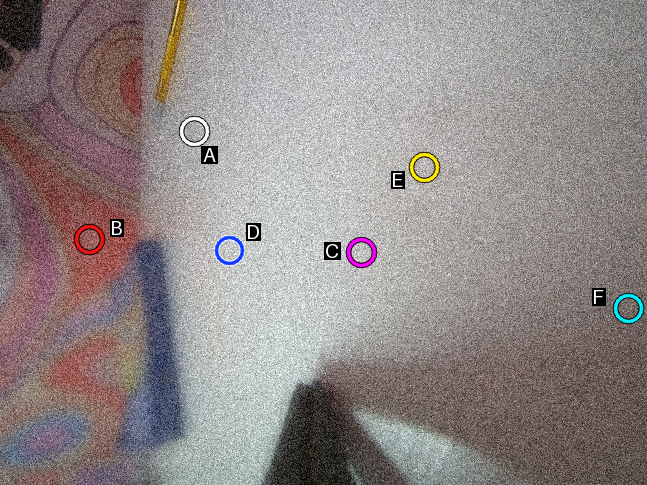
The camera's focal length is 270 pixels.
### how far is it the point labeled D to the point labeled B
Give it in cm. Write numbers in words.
Forty-seven centimetres.

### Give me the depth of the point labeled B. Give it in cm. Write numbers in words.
Forty-six centimetres.

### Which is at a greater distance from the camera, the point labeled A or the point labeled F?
The point labeled A.

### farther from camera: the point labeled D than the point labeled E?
Yes.

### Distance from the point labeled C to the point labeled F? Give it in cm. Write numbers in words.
Five centimetres.

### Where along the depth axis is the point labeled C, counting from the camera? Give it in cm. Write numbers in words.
Eight centimetres.

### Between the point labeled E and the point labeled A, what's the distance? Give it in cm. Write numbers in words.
Twenty centimetres.

